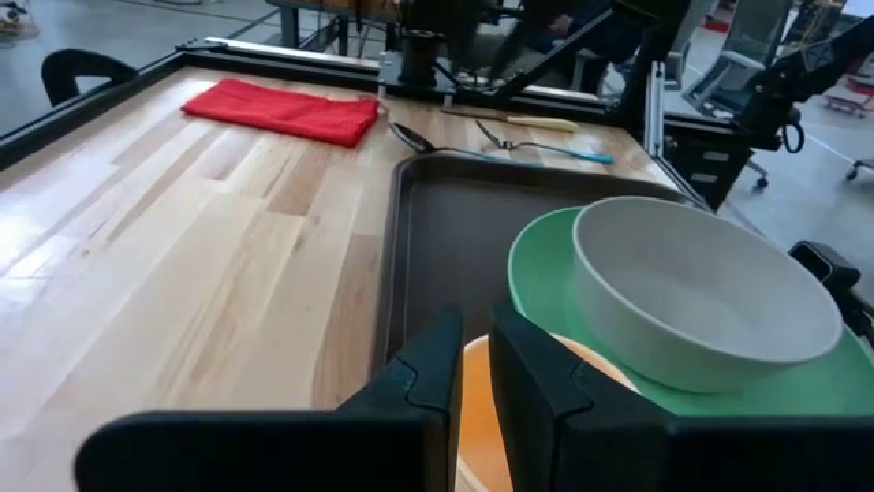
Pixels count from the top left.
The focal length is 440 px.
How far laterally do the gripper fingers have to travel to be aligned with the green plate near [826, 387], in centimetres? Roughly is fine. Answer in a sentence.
The off-center distance of the green plate near [826, 387] from the gripper centerline is 25 centimetres right.
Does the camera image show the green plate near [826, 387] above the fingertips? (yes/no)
No.
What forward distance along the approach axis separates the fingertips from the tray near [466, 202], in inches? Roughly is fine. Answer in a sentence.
The gripper's remaining advance to be level with the tray near [466, 202] is 15 inches.
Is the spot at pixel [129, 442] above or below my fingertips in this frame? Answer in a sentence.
The spot at pixel [129, 442] appears below the fingertips in the frame.
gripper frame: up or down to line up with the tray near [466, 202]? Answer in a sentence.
To aim directly at the tray near [466, 202], the end effector must shift, in its own frame, down.
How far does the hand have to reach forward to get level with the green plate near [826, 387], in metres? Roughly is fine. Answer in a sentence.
The forward distance from the fingertips along the gripper's axis to the green plate near [826, 387] is 0.15 metres.
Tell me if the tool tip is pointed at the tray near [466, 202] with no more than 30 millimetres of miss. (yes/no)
no
